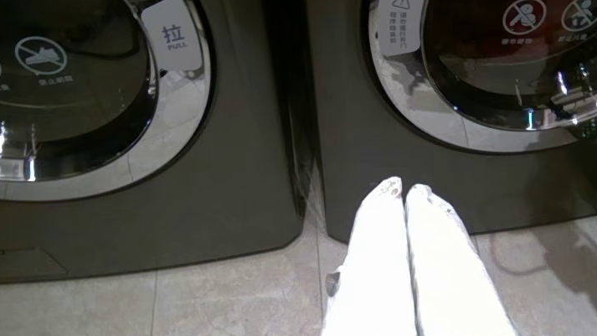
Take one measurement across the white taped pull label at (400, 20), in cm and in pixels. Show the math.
Actual size ≈ 5.1 cm
Edge pixels: (377, 18), (419, 22)
Size in the image = √((419 - 377)² + (22 - 18)²) = 42 px
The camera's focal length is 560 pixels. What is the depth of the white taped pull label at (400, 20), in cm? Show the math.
Depth = focal length · actual size / size in the image = 560 · 5.1 / 42 = 68.0 cm
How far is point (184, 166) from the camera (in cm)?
86.1
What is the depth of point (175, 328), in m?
1.076
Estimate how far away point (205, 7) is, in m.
0.626
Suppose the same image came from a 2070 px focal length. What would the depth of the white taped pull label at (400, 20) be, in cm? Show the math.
Depth = focal length · actual size / size in the image = 2070 · 5.1 / 42 = 251.4 cm
